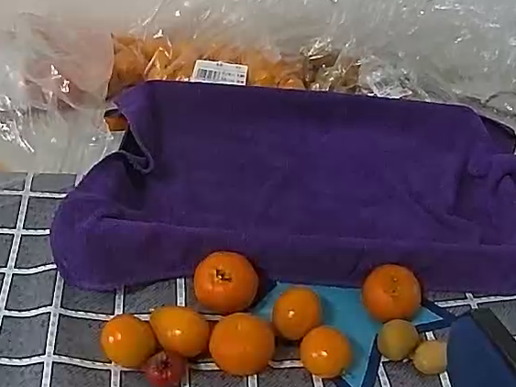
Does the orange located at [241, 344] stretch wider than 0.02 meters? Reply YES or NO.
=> YES
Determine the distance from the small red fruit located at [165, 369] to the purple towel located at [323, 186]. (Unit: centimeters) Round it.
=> ~22 centimeters
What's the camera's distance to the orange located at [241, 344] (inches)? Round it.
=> ~13 inches
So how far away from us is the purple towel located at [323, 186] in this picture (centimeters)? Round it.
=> ~47 centimeters
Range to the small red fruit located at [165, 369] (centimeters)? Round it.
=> ~31 centimeters
